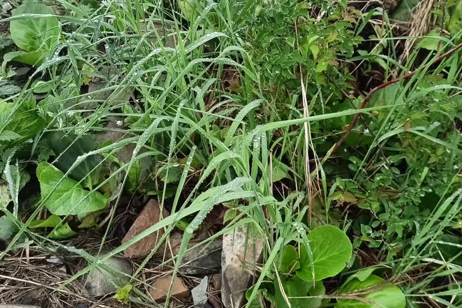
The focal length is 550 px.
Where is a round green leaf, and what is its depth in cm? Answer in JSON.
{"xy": [66, 193], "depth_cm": 99.3}
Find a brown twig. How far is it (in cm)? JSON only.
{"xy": [435, 60], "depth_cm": 97.3}
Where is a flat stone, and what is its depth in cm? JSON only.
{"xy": [239, 265], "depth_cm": 97.6}
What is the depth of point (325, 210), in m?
1.041
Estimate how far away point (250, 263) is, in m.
0.975
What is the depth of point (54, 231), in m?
1.027
